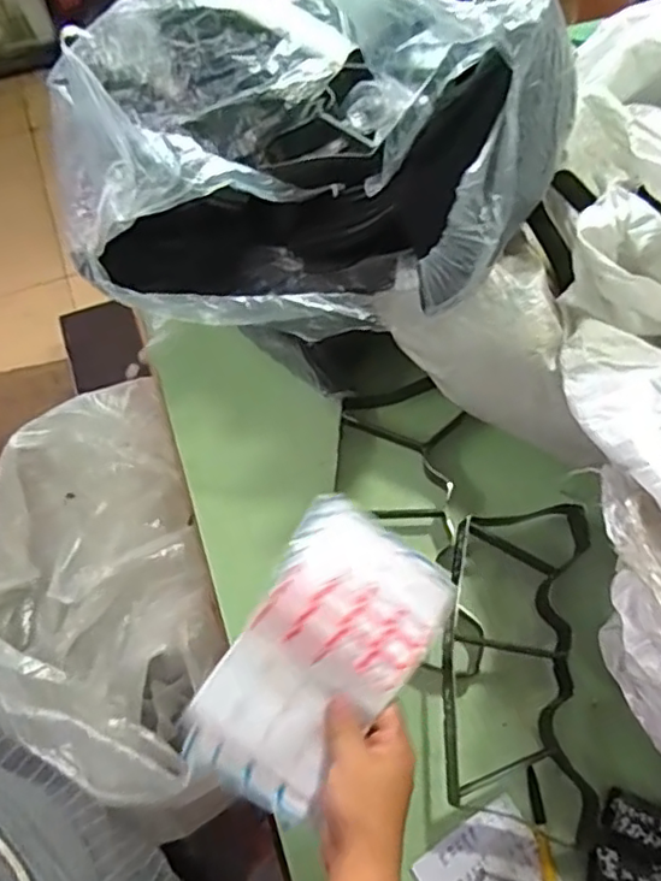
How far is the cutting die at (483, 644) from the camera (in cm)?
64.8
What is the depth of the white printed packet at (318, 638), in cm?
54.3
